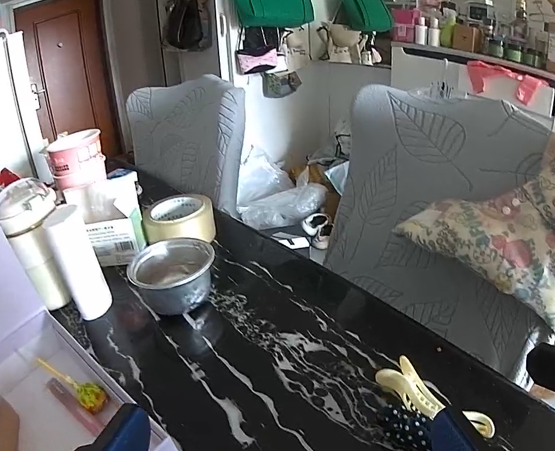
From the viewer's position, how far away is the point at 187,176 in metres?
0.74

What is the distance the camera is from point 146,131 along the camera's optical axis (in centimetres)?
84.6

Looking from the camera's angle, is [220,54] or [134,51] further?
[134,51]

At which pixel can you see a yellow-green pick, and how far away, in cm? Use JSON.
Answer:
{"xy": [88, 394], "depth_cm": 26.2}

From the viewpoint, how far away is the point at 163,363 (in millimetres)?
327

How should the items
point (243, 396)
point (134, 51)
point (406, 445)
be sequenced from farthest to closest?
point (134, 51) → point (243, 396) → point (406, 445)

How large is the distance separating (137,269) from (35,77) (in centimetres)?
364.0

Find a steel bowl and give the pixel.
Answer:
(172, 281)

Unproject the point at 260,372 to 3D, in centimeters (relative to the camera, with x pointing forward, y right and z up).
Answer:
(31.2, -1.5, -13.1)

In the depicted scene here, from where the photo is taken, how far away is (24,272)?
0.33 metres

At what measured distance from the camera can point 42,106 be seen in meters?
2.99

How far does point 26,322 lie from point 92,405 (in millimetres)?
121

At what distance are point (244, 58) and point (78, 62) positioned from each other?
2.35 meters

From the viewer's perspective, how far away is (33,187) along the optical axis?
365 mm

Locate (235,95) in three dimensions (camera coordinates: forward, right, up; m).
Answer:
(0.589, -0.069, 0.220)

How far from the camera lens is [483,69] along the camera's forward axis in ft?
3.75

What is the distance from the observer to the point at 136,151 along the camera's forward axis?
2.925 ft

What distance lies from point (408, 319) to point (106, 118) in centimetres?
388.0

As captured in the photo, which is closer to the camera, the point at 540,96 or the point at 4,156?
the point at 4,156
